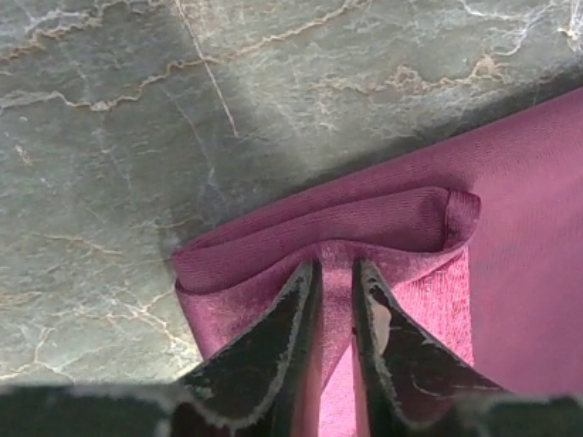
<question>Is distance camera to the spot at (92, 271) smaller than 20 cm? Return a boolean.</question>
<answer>True</answer>
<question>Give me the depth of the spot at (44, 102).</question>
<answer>0.115 m.</answer>
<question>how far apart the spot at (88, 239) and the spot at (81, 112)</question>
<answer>0.028 m.</answer>
